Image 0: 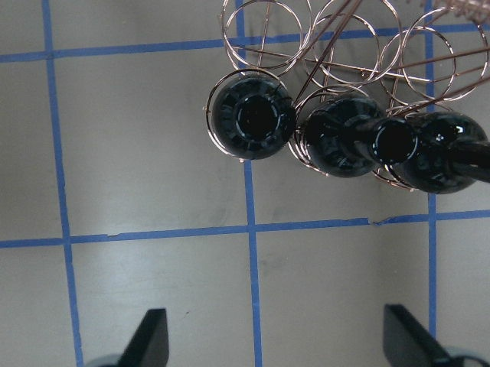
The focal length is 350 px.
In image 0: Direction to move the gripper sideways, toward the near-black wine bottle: right.
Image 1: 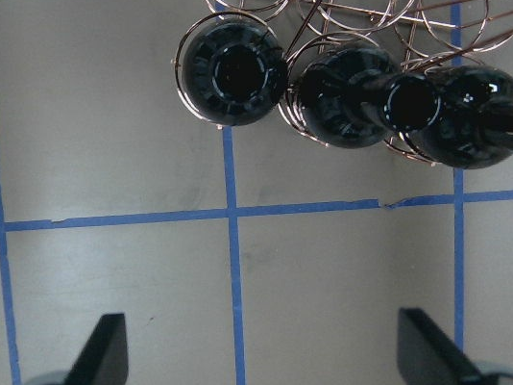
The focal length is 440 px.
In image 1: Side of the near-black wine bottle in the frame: right.
